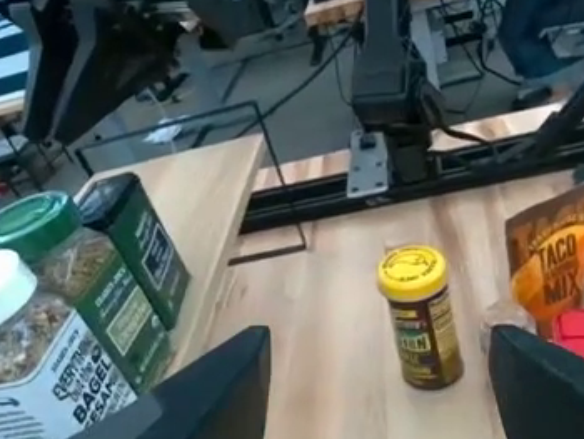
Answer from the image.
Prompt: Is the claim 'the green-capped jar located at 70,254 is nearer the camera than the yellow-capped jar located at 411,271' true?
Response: Yes.

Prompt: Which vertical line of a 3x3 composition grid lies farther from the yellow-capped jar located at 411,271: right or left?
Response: Left.

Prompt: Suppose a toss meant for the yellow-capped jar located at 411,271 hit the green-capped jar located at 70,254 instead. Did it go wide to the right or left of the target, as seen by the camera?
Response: Left.

